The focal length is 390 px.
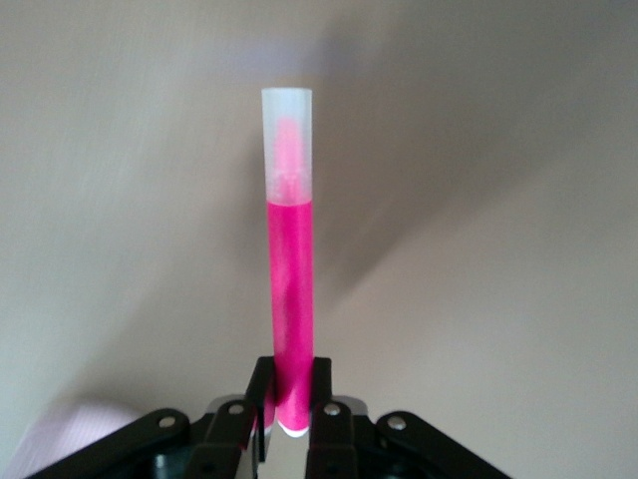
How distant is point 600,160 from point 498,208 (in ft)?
0.176

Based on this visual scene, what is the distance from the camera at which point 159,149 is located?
16.7 cm

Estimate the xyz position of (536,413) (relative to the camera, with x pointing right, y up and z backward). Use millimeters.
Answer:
(166, -133, -294)

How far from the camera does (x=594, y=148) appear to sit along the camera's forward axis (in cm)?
18.7

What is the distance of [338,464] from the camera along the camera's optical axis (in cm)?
8.8

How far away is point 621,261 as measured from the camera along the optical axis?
22.6 centimetres

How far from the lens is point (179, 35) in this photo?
0.480 feet

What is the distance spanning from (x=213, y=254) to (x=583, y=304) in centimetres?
22.7

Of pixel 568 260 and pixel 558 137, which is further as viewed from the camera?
pixel 568 260

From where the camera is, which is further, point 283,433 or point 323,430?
point 283,433

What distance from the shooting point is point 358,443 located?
108mm

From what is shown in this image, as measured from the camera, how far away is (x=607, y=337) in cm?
25.9

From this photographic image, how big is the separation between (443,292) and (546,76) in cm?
12.0

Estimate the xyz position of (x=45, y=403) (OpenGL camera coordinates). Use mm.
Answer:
(-170, -100, -236)

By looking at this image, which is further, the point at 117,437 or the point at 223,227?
the point at 223,227

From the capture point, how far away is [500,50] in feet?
0.527

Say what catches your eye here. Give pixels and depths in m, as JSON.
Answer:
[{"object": "magenta-pink pen", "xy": [289, 299], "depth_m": 0.134}]

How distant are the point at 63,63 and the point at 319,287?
0.151 m
